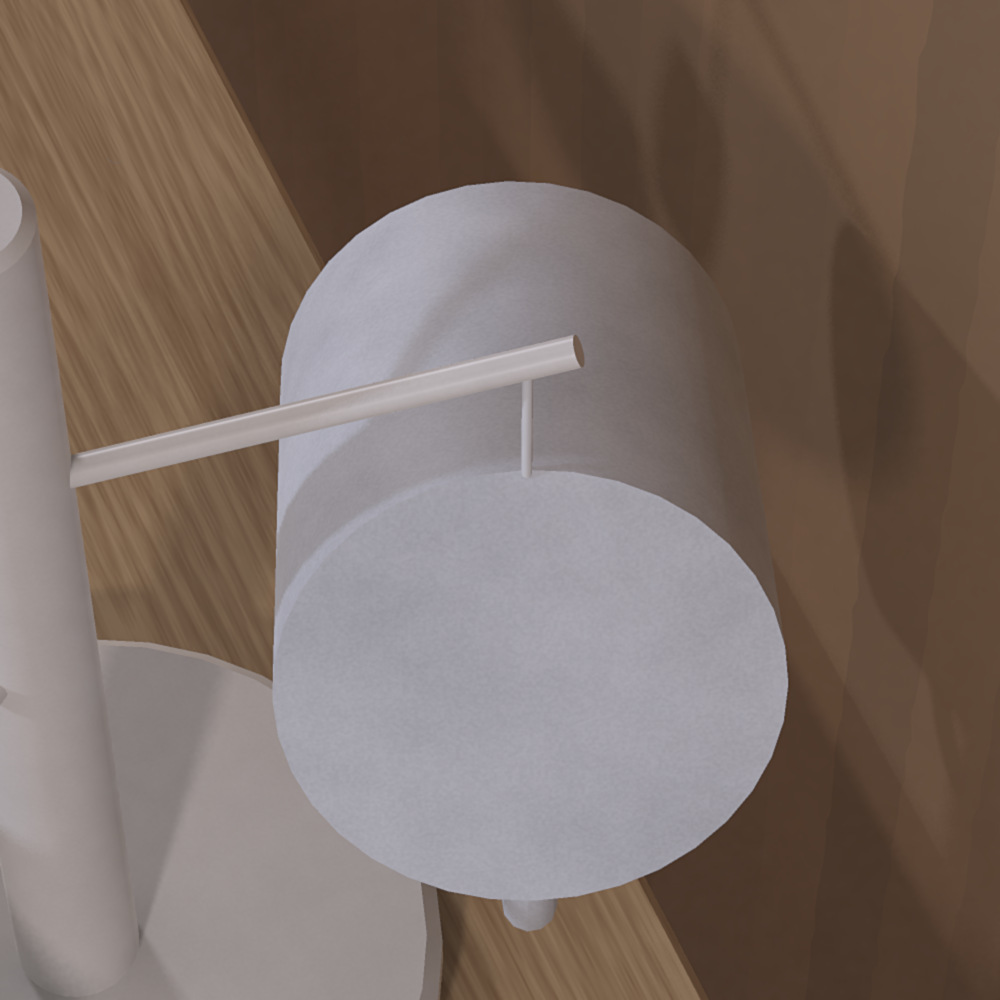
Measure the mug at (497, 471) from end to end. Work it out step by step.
Actual size ≈ 13.4 cm
Endpoints: (455, 189), (562, 897)
Apparent size = sqrt((562 - 455)^2 + (897 - 189)^2) = 716 px
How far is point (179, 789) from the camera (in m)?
0.889
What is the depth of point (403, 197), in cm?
119.7
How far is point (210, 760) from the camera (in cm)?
89.3
